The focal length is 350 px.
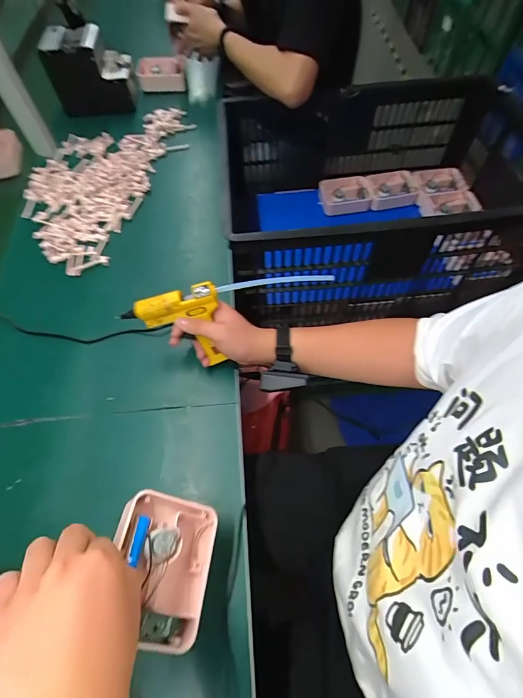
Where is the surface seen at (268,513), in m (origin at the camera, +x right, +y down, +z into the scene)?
(0.012, 0.266, 0.571)

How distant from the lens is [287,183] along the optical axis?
1.023 m

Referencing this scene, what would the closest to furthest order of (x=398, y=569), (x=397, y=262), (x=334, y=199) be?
1. (x=398, y=569)
2. (x=397, y=262)
3. (x=334, y=199)

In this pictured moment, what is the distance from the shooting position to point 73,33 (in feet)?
2.729

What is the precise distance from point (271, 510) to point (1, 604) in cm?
38.8

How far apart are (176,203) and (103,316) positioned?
0.287 meters

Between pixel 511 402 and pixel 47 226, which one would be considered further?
pixel 47 226

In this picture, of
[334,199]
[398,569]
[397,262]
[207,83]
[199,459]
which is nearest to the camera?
[398,569]

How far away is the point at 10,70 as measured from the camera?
69.4 cm

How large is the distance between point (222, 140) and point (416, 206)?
1.809 feet

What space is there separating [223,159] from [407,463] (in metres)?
0.767

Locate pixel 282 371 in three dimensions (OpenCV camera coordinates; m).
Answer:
(0.031, 0.034, 0.518)

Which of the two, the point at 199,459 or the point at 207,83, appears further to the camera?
the point at 207,83

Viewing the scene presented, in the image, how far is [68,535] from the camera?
0.297 meters

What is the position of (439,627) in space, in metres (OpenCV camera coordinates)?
(0.137, 0.214, 0.271)

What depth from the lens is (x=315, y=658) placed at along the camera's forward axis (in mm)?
472

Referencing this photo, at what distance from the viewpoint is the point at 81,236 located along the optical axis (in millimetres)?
701

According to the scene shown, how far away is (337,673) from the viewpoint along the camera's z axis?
45.8cm

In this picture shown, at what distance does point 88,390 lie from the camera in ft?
1.840

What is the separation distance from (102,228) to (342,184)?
2.133 ft

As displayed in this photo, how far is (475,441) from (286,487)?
1.169 feet

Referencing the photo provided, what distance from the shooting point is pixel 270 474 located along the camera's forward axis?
1.921ft
